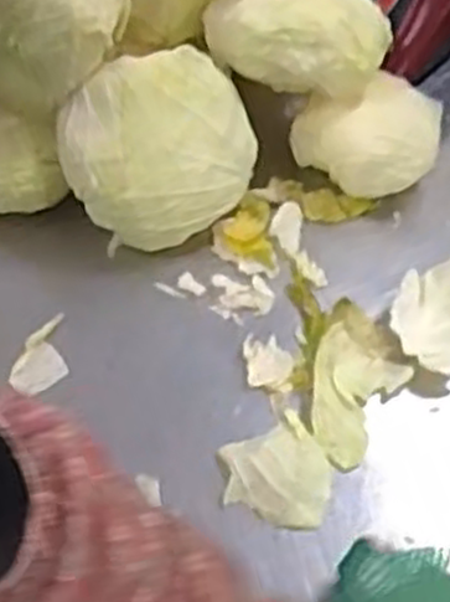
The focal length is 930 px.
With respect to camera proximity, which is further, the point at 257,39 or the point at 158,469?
the point at 257,39

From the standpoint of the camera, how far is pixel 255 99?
875 mm

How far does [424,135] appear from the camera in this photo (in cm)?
80.3

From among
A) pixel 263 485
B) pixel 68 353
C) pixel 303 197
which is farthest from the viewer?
pixel 303 197

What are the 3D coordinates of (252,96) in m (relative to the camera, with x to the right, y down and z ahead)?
(0.026, -0.193, 0.869)

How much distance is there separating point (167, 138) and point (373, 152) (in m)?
0.181

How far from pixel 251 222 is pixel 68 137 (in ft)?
0.584

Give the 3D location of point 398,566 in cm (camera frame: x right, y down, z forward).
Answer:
(10.8, 16.5, 59.2)

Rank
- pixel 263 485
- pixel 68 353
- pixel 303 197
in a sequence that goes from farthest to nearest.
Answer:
pixel 303 197
pixel 68 353
pixel 263 485

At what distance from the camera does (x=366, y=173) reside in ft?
2.634

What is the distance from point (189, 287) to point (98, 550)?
38.5cm

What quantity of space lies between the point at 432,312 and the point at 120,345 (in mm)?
254

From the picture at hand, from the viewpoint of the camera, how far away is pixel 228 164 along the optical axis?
2.488ft

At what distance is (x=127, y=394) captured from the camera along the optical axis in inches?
28.03

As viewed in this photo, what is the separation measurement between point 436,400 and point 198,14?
0.405 metres

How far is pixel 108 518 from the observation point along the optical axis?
16.12 inches

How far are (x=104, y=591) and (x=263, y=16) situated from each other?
0.514 m

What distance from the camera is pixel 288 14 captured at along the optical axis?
0.762 m

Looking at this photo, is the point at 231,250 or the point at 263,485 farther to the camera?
the point at 231,250

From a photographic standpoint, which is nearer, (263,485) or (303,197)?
(263,485)

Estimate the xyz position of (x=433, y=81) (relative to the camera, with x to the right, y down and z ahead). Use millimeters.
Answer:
(215, -227, 952)

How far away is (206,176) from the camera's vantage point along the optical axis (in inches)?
29.45

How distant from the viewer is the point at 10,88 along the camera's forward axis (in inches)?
29.91
